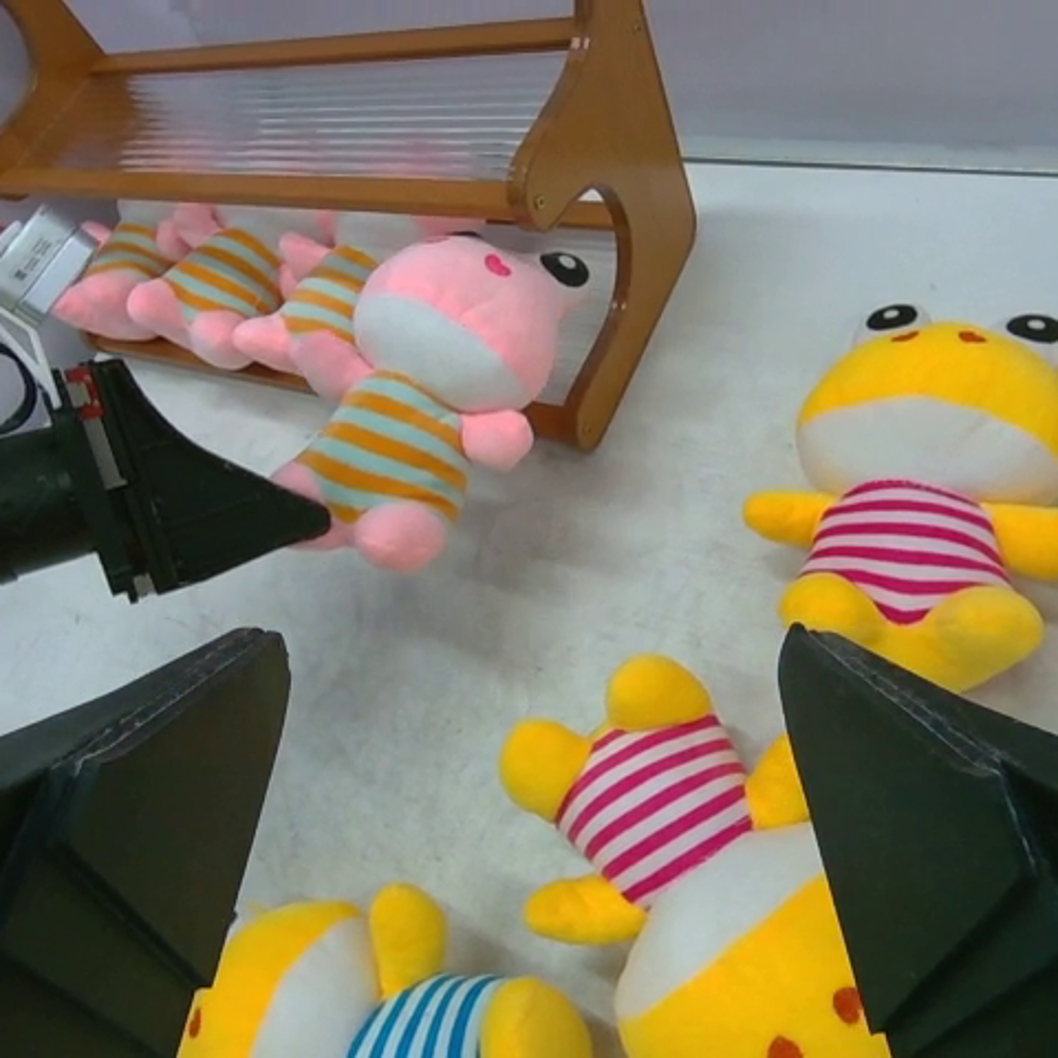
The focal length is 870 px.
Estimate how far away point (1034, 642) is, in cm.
32.3
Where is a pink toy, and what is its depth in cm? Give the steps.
Pixel: (446, 364)
Edges: (364, 555), (473, 236)
Size in pixels = sqrt((473 - 364)^2 + (555 - 236)^2) = 337 px
Physical size: about 16.8 cm
Depth = focal length * physical size / size in pixels = 870 * 16.8 / 337 = 43.4 cm
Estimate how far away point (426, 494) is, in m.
0.415
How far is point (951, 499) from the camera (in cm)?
36.4
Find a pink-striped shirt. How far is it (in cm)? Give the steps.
Pixel: (657, 803)
Edges: (585, 852), (731, 741)
Size in pixels = sqrt((731 - 585)^2 + (852 - 741)^2) = 183 px
Physical size: about 7.6 cm
Depth = focal length * physical size / size in pixels = 870 * 7.6 / 183 = 36.1 cm
